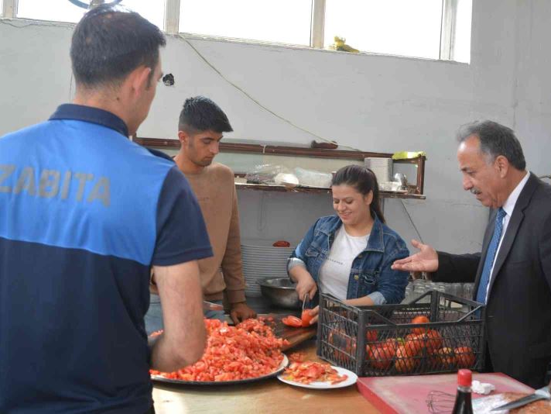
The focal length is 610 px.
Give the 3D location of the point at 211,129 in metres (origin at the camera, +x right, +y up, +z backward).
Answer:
(-0.34, 0.41, -3.21)

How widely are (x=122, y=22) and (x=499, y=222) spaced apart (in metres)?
1.96

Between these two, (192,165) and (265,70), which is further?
(265,70)

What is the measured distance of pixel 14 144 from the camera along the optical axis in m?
1.27

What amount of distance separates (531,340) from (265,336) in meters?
1.07

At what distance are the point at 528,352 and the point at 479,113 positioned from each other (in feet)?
11.7

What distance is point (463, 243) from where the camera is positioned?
5.53 meters

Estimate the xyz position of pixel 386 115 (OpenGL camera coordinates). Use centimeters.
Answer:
(97, 80, -530)

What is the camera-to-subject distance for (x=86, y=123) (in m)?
1.27

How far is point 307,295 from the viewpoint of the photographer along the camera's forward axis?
10.4 ft

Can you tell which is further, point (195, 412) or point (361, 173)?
point (361, 173)

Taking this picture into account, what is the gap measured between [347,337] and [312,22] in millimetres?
3706

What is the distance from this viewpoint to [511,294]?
2459mm

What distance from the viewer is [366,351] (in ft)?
7.15

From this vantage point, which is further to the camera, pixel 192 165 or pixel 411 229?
pixel 411 229

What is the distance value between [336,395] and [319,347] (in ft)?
1.35

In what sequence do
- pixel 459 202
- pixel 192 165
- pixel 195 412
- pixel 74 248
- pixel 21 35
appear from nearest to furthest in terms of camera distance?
pixel 74 248 → pixel 195 412 → pixel 192 165 → pixel 21 35 → pixel 459 202

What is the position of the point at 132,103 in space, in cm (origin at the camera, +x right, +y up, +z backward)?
(-32, 23, -135)

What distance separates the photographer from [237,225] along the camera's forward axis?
138 inches

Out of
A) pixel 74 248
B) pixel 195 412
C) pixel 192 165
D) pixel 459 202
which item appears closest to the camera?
pixel 74 248

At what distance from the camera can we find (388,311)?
99.2 inches

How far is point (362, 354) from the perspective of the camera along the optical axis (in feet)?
7.10

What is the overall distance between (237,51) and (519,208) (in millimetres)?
3064
